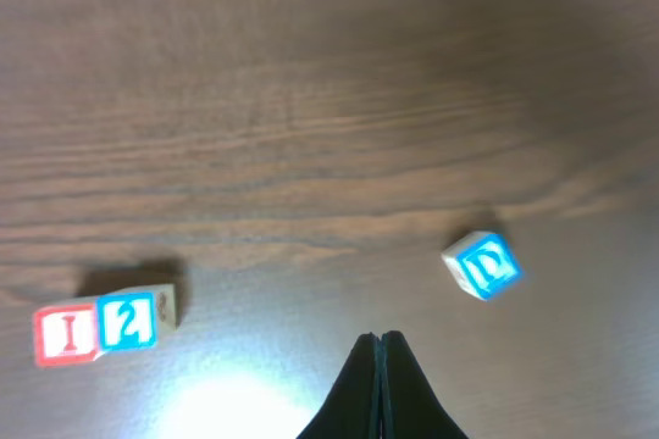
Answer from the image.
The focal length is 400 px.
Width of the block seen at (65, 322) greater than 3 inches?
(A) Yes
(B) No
B
